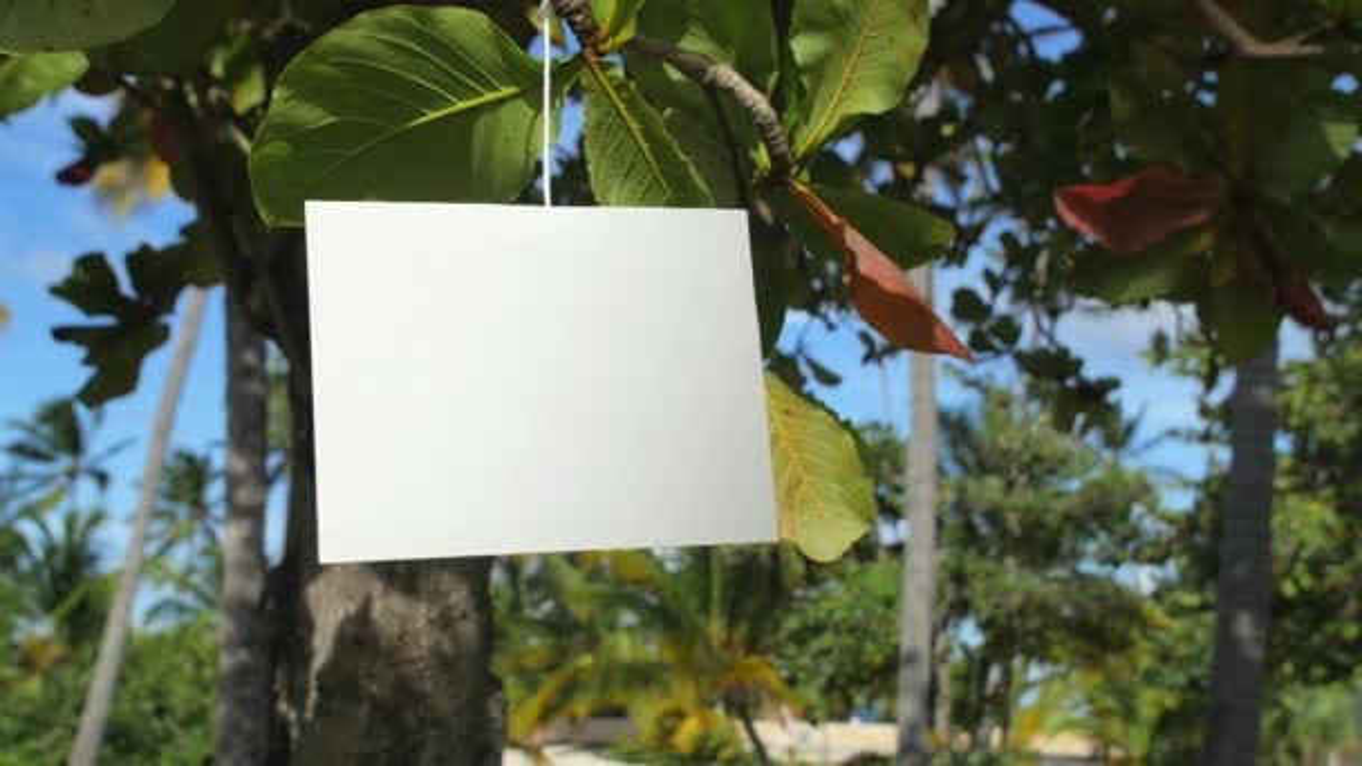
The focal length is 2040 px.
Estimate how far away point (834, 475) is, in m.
1.40
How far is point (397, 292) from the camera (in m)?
1.17
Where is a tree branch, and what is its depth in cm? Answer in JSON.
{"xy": [735, 90], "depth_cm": 128.2}
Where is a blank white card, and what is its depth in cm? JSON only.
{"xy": [536, 381], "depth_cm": 119.0}
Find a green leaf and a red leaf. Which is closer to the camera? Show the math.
Green leaf: at (816, 475), depth ≈ 139.9 cm
Red leaf: at (883, 287), depth ≈ 123.5 cm
Depths: 123.5 < 139.9
Closer: red leaf
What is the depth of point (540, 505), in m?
1.18
